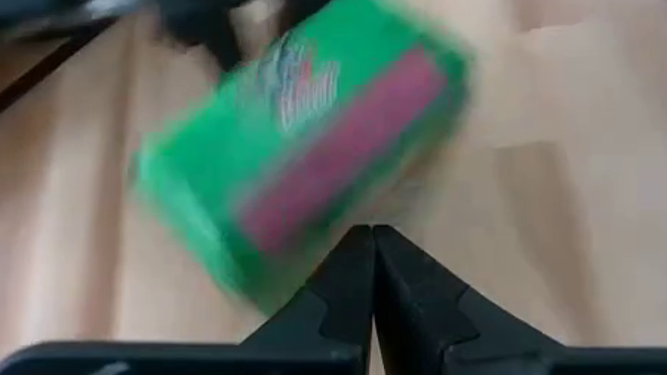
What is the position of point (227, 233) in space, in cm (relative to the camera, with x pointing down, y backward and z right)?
(1.1, -11.3, -2.5)

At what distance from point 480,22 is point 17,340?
0.288 meters

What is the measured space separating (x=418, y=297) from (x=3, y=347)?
0.222m

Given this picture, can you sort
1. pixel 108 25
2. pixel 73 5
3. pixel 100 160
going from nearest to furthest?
1. pixel 73 5
2. pixel 100 160
3. pixel 108 25

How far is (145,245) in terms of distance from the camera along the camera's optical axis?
0.232 metres

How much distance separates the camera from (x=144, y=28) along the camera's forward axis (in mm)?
296

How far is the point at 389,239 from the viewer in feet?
0.315

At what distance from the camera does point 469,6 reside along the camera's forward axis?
0.926 ft

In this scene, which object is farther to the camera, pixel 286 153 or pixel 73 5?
pixel 73 5

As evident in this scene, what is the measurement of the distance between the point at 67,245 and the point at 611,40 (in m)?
0.307

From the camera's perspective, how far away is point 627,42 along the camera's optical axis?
0.261 m

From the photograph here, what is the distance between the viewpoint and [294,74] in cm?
12.9

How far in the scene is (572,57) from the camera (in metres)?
0.260

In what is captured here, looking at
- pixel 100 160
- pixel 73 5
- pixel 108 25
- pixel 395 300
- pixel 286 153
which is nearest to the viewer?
pixel 395 300

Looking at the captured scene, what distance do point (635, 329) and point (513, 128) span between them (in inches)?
4.11

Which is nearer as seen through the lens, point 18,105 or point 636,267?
point 636,267

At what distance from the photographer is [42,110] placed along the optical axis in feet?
0.897

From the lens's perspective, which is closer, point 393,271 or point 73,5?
point 393,271

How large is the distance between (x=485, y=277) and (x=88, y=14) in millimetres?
188

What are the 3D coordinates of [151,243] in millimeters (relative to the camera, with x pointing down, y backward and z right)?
(27, -232, -88)

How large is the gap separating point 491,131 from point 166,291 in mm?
176

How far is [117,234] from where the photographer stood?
0.235 meters

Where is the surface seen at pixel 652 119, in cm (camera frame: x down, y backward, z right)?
(-3.4, -23.9, 16.1)
